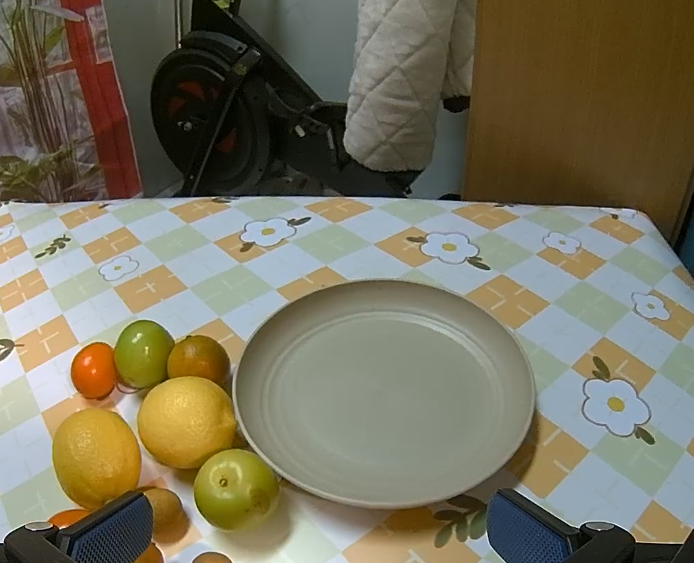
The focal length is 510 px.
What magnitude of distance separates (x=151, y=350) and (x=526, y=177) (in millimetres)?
533

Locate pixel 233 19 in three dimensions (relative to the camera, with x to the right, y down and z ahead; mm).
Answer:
(-264, -660, 1137)

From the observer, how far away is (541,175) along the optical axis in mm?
645

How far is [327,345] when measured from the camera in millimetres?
371

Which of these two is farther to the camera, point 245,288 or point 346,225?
point 346,225

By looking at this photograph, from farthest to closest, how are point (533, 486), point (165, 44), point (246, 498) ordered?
point (165, 44), point (533, 486), point (246, 498)

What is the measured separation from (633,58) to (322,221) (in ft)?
1.348

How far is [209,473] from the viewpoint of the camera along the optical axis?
24.7cm

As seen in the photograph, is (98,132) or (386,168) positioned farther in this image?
(98,132)

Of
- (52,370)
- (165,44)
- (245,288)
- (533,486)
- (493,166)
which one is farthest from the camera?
(165,44)

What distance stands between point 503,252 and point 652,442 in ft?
0.762

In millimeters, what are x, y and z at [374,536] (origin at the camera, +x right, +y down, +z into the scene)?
(16, 139, 258)

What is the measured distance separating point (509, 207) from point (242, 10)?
1.231m

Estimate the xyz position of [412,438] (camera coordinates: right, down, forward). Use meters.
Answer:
(0.041, 0.096, 0.308)

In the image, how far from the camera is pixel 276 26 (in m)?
1.400

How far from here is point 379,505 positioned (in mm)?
245

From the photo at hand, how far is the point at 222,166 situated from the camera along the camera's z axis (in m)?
1.407

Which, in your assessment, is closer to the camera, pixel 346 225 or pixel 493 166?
pixel 346 225

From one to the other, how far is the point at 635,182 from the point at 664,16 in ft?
0.716

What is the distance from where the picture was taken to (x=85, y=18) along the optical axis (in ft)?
3.101

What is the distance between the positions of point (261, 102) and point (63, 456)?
1.136 metres

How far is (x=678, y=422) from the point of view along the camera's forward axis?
1.020 feet

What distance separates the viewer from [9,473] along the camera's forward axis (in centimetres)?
28.6
